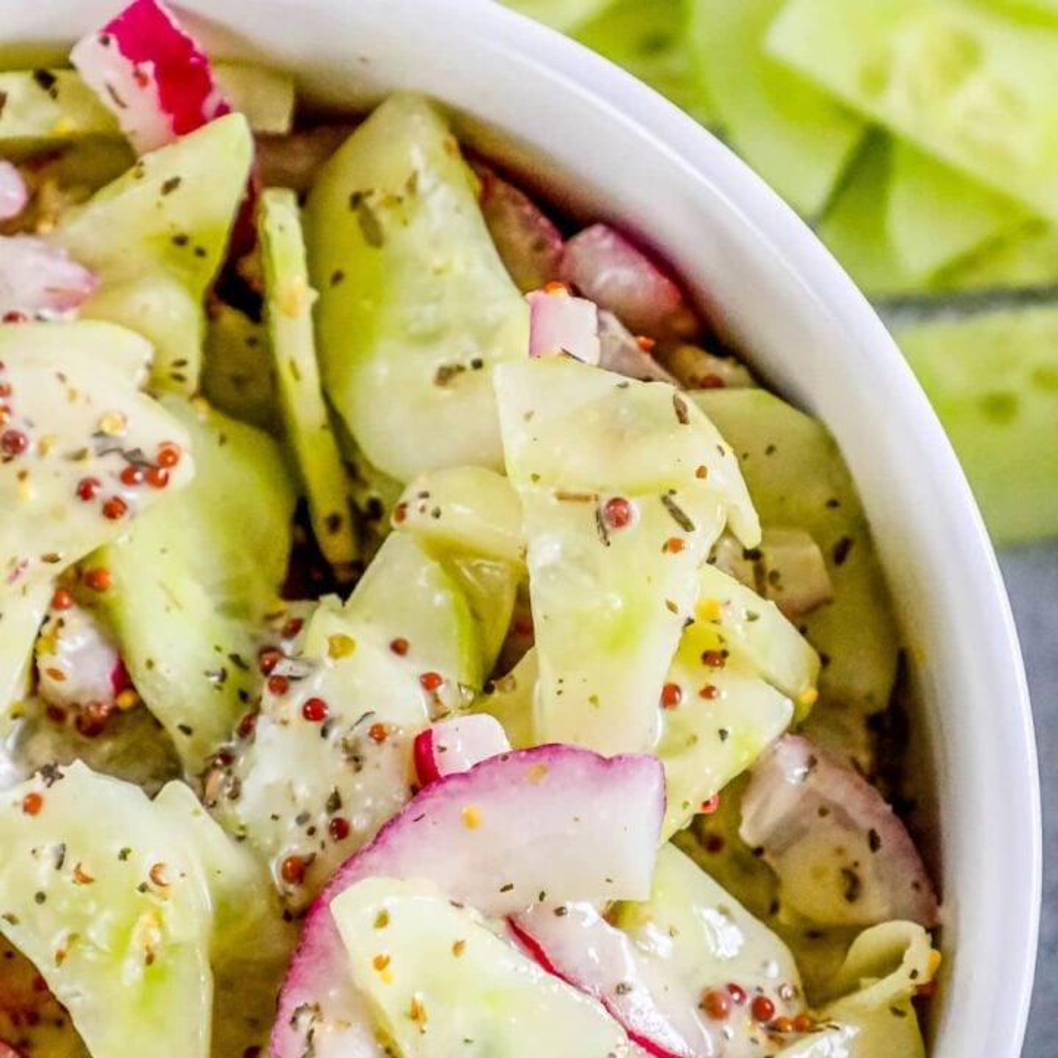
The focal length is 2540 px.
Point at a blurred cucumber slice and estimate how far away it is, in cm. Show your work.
Position in the image: (941, 212)
Edge pixels: (889, 190), (1013, 229)
Apparent size = √((1013 − 889)² + (229 − 190)²) = 130 px
Physical size ≈ 1.6 cm
Depth = focal length × physical size / apparent size = 2540 × 1.6 / 130 = 31.3 cm
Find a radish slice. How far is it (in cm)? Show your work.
Position in the image: (833, 841)
Edge pixels: (757, 761), (927, 927)
Apparent size = √((927 − 757)² + (927 − 761)²) = 238 px
Physical size ≈ 2.4 cm
Depth = focal length × physical size / apparent size = 2540 × 2.4 / 238 = 25.6 cm
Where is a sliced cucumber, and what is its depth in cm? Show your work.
Position in the image: (612, 537)
Edge pixels: (609, 372), (614, 751)
Apparent size = √((614 − 609)² + (751 − 372)²) = 379 px
Physical size ≈ 3.6 cm
Depth = focal length × physical size / apparent size = 2540 × 3.6 / 379 = 24.1 cm
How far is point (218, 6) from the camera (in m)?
0.257
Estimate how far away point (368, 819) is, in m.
0.242
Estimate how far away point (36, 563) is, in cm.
24.3
